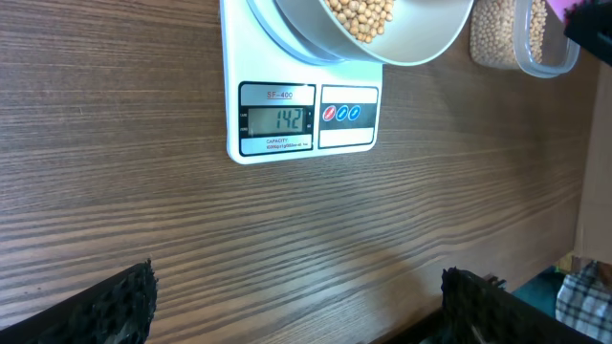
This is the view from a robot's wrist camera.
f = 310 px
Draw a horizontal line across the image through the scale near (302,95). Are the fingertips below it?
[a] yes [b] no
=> a
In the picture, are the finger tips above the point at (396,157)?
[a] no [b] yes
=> a
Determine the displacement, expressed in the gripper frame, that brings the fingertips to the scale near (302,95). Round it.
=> Left by 0 centimeters, then up by 2 centimeters, then forward by 18 centimeters
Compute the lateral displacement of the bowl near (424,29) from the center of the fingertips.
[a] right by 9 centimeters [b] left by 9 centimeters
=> a
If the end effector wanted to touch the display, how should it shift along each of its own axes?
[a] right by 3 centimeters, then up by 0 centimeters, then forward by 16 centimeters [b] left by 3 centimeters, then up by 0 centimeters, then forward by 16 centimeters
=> b
